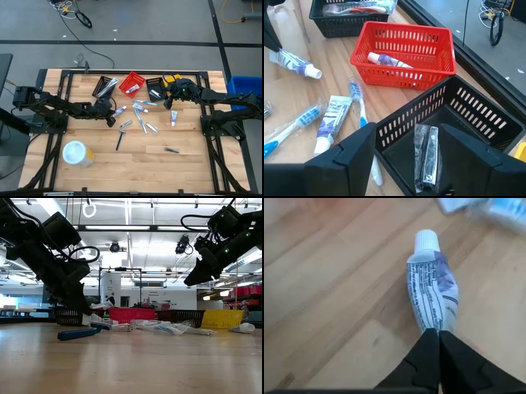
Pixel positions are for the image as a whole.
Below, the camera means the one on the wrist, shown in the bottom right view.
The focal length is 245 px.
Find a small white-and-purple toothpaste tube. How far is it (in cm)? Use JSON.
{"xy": [430, 286], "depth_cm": 13.2}
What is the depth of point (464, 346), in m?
0.086
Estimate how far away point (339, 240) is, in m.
0.165
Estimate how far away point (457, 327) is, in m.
0.153
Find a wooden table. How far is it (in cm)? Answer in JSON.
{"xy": [324, 291], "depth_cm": 14.8}
